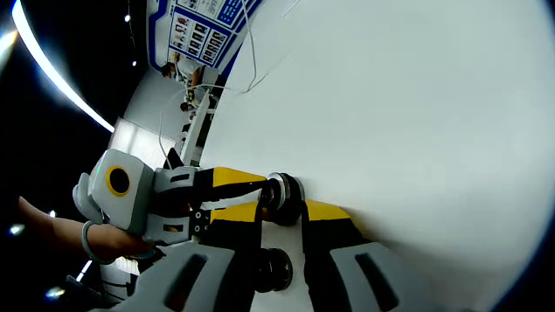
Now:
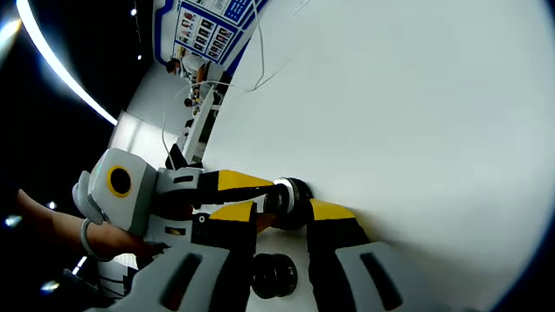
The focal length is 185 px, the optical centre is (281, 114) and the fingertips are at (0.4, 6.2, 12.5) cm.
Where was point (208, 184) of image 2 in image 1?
[203, 181]
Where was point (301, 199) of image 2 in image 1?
[293, 193]
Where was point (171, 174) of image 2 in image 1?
[168, 173]
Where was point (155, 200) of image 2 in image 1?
[153, 199]
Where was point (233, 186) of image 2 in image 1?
[227, 182]
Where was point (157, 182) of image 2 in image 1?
[155, 181]
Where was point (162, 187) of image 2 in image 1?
[159, 186]
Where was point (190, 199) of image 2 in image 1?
[187, 198]
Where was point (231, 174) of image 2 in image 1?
[225, 170]
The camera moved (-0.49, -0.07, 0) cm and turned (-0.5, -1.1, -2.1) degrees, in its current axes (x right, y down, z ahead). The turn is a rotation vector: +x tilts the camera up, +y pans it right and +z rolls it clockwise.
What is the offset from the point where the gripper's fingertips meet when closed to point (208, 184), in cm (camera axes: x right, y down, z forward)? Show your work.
Match in image 1: (203, 181)
Lens distortion: too large to triangulate
Depth by eye ~ 13.7 cm
Right of the camera ~ -6.0 cm
Down from the camera ~ 5.8 cm
From the fingertips = (right, down, depth) - fingertips = (-6.0, 5.8, 13.7) - (0.4, 6.2, 12.5) = (-6.4, -0.4, 1.2) cm
Would the fingertips close on that exact spot? no
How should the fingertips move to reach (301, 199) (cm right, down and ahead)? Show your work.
Match in image 1: (293, 193)
Lens distortion: small
With the camera's turn undone = (293, 193) rotated by (0.5, 1.1, 2.1) degrees = (294, 192)
Parallax in x = 294 - 301 = -7 px, too small to triangulate
Depth by eye ~ 12.0 cm
Right of the camera ~ 1.4 cm
Down from the camera ~ 6.0 cm
From the fingertips = (right, down, depth) - fingertips = (1.4, 6.0, 12.0) - (0.4, 6.2, 12.5) = (1.0, -0.2, -0.5) cm
Would the fingertips close on that exact spot? yes
